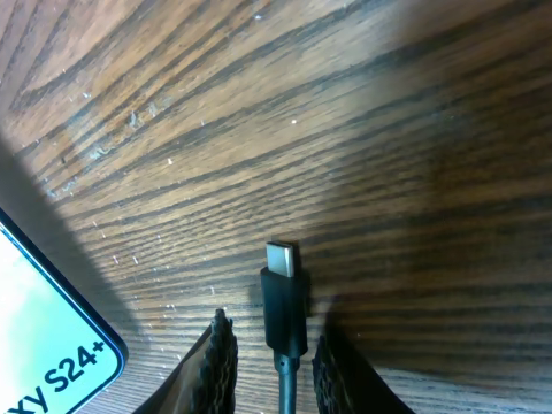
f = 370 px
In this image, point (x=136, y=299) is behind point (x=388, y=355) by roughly 5.5 cm.
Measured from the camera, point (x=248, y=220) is 9.6 cm away.
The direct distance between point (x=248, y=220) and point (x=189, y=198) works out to 2.0 cm.
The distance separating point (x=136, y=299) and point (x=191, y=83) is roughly 9.2 cm.
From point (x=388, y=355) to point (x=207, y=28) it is 8.5 cm.
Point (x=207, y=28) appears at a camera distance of 7.9 cm.
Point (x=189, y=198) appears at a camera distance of 10.4 cm.
